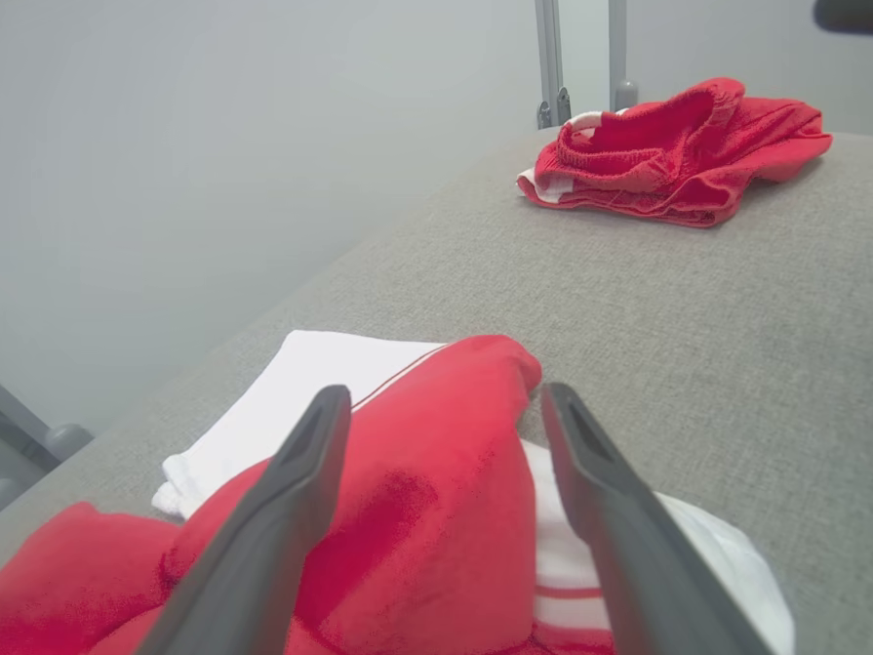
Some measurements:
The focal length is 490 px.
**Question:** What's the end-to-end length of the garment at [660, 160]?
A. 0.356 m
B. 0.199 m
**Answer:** B.

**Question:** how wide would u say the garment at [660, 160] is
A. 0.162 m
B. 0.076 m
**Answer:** B.

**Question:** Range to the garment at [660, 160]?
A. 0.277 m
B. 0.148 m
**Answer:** A.

